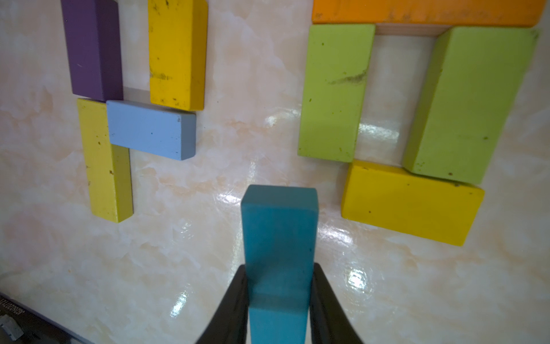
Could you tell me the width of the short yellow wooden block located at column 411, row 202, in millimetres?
I'd put it at 30 millimetres.
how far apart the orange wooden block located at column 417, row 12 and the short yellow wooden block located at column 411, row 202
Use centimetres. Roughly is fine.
It's about 8 centimetres.
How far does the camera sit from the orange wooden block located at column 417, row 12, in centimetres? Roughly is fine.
Roughly 8 centimetres from the viewpoint.
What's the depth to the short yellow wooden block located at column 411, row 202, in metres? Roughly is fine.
0.10 metres, roughly.
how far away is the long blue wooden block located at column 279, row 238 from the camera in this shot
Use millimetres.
It's roughly 75 millimetres from the lens.
